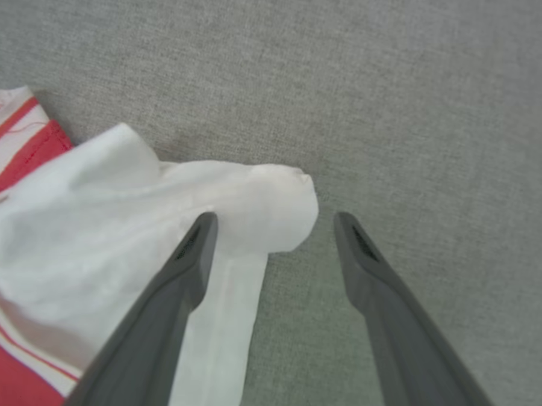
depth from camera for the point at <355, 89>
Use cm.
around 14.2 cm
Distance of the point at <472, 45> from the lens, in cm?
around 15.0 cm
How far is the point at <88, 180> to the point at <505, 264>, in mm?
around 192 mm
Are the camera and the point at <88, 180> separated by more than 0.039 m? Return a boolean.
true
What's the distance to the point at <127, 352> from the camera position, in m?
around 0.060 m
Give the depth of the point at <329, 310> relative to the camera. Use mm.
around 140 mm
